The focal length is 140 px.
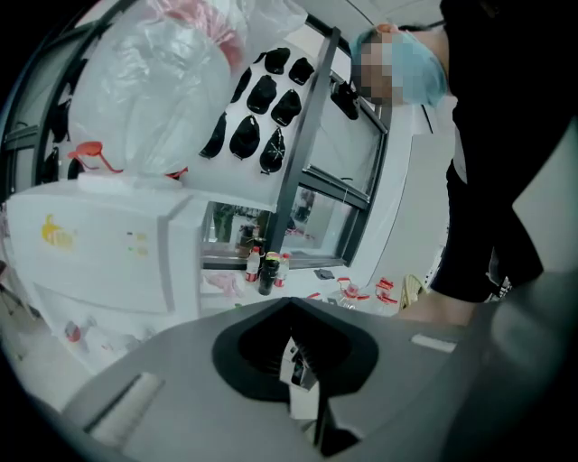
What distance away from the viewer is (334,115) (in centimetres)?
75.7

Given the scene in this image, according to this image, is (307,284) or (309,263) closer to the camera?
(307,284)

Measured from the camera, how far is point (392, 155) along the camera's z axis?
103.4 cm

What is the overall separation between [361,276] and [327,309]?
136.1cm

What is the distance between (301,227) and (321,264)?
0.395m

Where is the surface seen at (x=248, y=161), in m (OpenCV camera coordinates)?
(-0.219, -0.387, 0.689)

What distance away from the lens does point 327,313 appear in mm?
76

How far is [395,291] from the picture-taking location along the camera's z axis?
0.931 meters

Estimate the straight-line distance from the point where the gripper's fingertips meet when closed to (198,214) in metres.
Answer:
0.125

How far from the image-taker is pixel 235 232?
86.4 cm

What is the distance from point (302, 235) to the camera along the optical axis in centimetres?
107.5

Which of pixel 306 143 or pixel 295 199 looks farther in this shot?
pixel 295 199

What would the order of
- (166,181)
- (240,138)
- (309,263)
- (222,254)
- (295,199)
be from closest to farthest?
(166,181)
(240,138)
(222,254)
(295,199)
(309,263)

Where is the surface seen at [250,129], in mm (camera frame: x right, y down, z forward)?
(-195, -524, 594)

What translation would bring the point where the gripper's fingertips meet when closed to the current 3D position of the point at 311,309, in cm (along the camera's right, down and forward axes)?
(0.7, -0.1, -2.8)

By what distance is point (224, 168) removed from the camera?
0.648m

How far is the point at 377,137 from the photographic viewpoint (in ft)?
3.416

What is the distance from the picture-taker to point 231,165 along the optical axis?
659mm

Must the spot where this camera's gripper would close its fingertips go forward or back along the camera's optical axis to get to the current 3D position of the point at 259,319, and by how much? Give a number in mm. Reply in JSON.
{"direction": "back", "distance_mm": 40}

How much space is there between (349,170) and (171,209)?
1156 millimetres

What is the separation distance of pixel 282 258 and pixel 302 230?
0.396 metres

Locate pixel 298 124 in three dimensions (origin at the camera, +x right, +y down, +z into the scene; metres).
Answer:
(0.060, -0.639, 0.697)

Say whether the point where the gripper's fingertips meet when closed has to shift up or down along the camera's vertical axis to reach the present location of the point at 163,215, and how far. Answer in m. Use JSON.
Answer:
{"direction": "up", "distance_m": 0.066}

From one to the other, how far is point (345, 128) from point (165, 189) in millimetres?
1148

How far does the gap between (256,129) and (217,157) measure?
0.253 m

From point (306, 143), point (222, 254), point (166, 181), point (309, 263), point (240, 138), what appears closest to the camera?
point (166, 181)

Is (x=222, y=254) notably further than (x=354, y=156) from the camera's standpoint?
No
